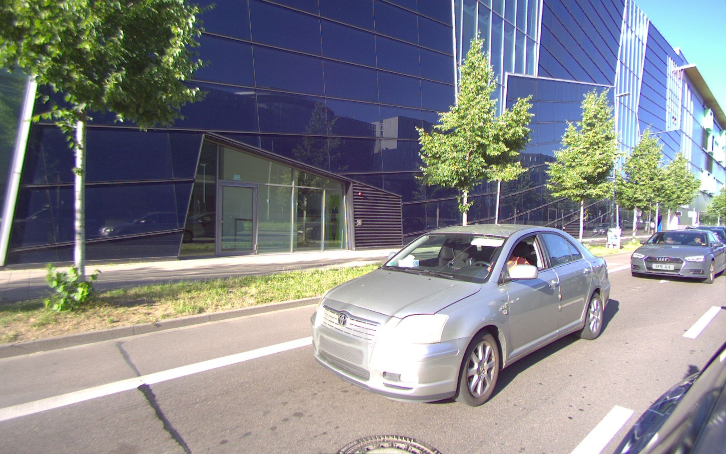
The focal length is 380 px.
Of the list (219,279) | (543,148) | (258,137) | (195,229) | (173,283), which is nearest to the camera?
(173,283)

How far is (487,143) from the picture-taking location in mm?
11464

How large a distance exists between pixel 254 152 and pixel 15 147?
5.84 metres

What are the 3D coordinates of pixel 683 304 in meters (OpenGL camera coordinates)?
(5.99, -1.46, -6.92)

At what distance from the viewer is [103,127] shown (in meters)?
9.30

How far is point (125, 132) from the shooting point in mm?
9603

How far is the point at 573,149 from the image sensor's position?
1818cm

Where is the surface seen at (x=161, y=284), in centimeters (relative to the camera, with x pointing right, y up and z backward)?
(-379, -115, -724)

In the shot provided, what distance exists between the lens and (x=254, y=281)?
312 inches

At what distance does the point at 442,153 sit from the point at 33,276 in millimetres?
10510

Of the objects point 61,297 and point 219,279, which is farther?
point 219,279

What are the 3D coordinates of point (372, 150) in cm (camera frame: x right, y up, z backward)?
(58, 283, -1519)

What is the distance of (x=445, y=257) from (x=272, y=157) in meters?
9.10

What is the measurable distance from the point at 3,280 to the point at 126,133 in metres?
4.15

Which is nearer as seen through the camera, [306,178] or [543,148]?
[306,178]

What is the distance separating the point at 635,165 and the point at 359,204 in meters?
20.9

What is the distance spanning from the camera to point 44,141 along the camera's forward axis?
8.59m

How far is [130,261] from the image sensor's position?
9.75 meters

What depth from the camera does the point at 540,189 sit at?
81.7 ft

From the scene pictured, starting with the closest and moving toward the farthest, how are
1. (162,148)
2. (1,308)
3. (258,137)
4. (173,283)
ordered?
1. (1,308)
2. (173,283)
3. (162,148)
4. (258,137)

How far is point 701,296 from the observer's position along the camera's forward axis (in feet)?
25.8

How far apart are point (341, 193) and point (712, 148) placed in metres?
85.7

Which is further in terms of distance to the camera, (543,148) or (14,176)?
(543,148)
